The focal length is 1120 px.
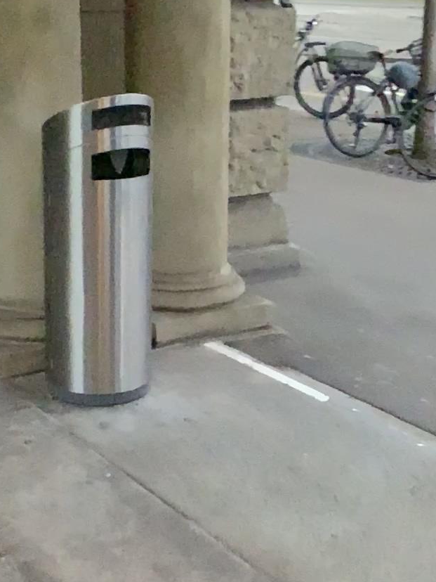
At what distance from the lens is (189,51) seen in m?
4.27

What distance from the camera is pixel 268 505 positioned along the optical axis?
10.2ft

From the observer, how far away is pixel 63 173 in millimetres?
3578

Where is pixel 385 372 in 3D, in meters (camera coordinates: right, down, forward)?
(0.67, 0.33, 4.57)

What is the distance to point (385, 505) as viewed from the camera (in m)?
3.14

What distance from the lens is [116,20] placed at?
4.17 m

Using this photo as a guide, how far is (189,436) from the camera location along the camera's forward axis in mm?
3538

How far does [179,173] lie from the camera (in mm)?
4362

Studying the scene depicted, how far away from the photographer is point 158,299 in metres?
4.53

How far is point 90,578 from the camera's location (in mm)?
2712
